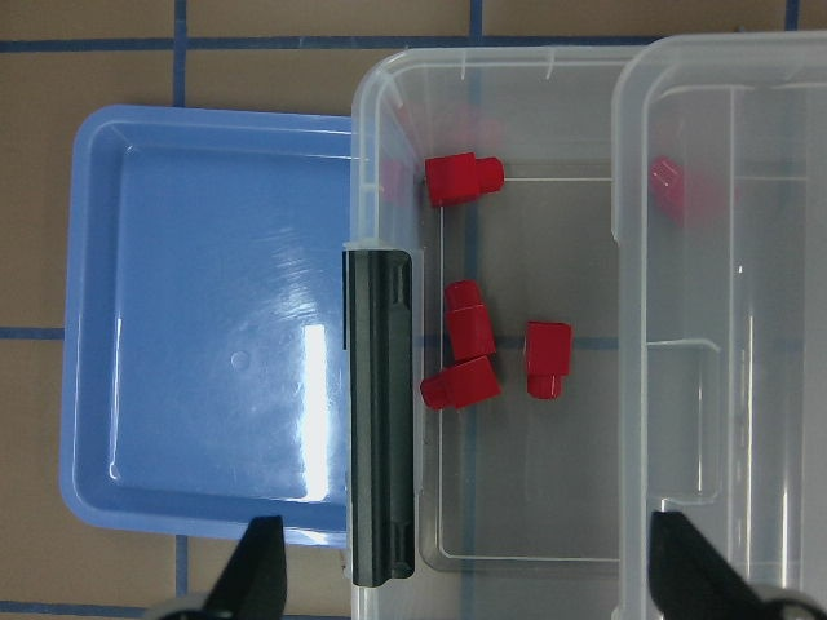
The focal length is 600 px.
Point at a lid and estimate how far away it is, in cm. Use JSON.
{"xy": [204, 416], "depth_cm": 49.3}
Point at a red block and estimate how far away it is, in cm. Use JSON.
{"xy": [547, 339], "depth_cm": 44.1}
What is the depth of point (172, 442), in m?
0.495
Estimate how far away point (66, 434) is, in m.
0.471
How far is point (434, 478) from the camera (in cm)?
48.5
